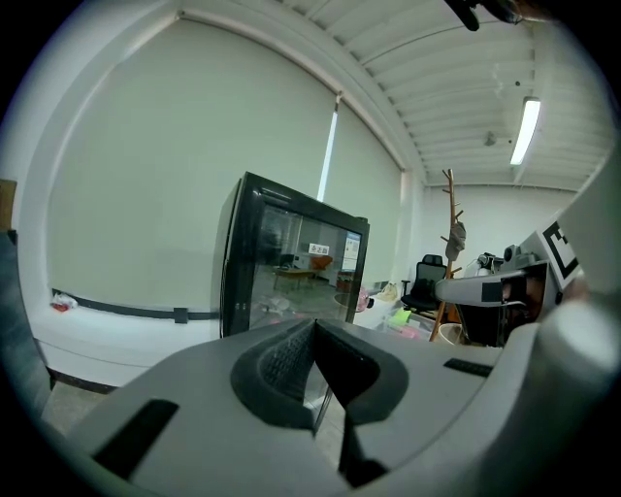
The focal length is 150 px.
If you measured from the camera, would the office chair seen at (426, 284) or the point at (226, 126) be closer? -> point at (226, 126)
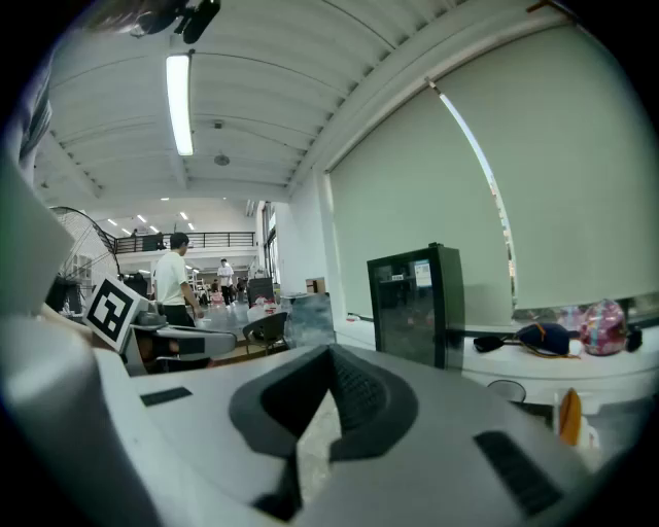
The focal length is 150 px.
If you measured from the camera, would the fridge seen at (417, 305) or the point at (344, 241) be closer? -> fridge seen at (417, 305)
